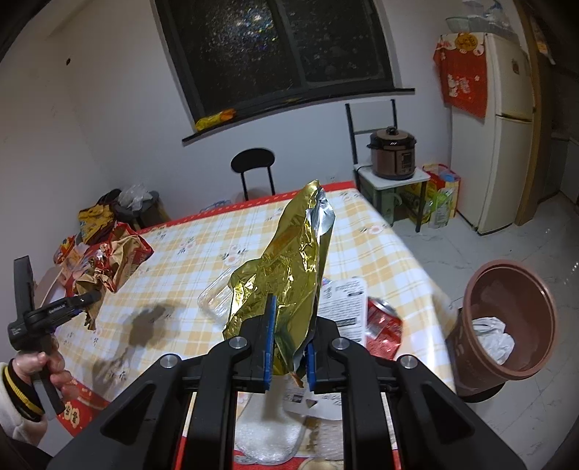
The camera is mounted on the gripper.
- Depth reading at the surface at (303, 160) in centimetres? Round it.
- 145 cm
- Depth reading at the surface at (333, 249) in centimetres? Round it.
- 45 cm
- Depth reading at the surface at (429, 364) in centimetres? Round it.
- 20 cm
